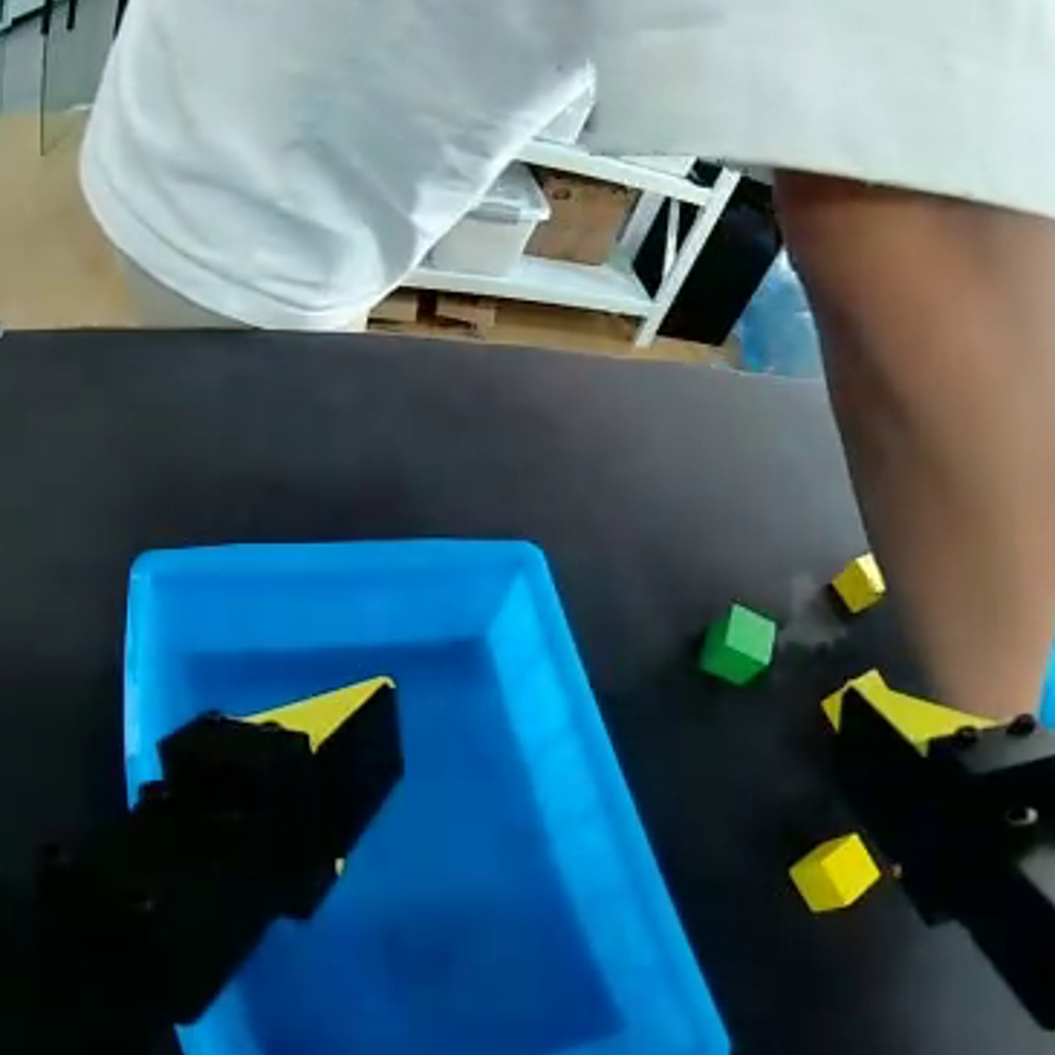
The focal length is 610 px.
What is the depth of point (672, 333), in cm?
198.6
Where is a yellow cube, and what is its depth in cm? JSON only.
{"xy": [836, 874], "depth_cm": 23.8}
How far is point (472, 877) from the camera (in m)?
0.209
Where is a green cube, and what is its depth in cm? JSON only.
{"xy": [741, 646], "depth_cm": 31.7}
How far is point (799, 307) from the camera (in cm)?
178.1
